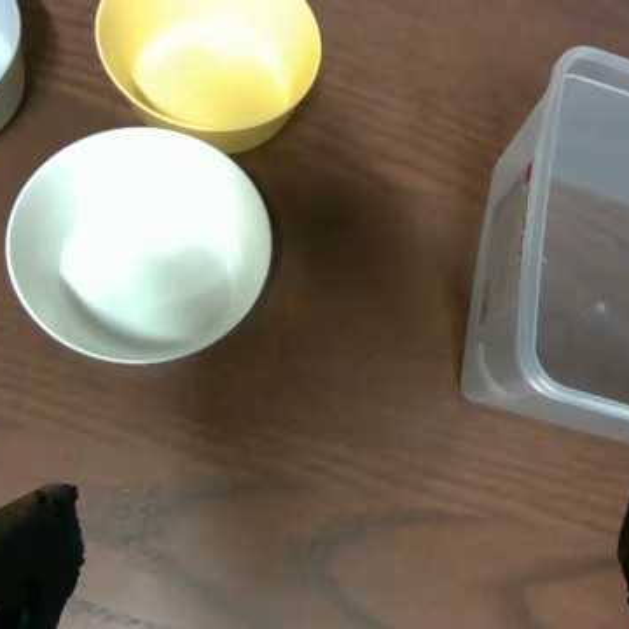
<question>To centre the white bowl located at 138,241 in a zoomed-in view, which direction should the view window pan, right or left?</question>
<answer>Left</answer>
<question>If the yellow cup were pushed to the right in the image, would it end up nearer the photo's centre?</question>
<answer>Yes</answer>
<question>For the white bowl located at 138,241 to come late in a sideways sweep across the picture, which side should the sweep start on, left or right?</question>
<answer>Right</answer>
